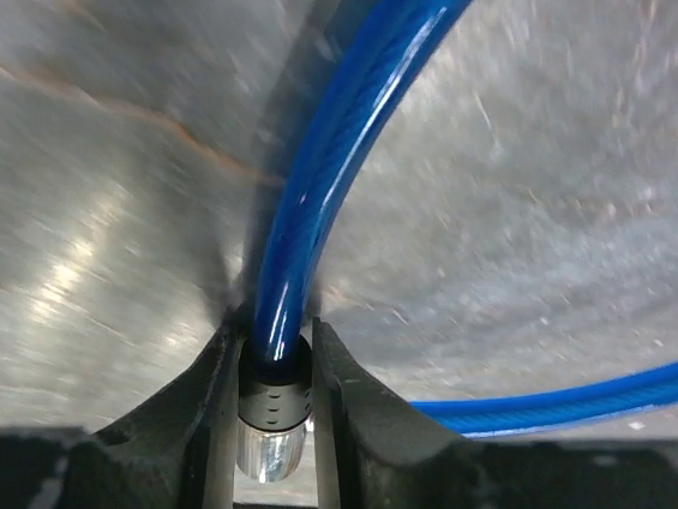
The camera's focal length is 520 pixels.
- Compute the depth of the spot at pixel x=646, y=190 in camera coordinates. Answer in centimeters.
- ~14.1 centimeters.
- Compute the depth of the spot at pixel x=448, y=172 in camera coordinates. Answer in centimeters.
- ~11.8 centimeters.
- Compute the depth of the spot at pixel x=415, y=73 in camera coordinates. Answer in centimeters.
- ~9.3 centimeters.
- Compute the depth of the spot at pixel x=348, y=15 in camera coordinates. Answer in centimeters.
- ~8.5 centimeters.
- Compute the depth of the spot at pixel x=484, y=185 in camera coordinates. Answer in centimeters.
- ~12.4 centimeters.
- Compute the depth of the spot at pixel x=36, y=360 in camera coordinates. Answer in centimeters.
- ~13.5 centimeters.
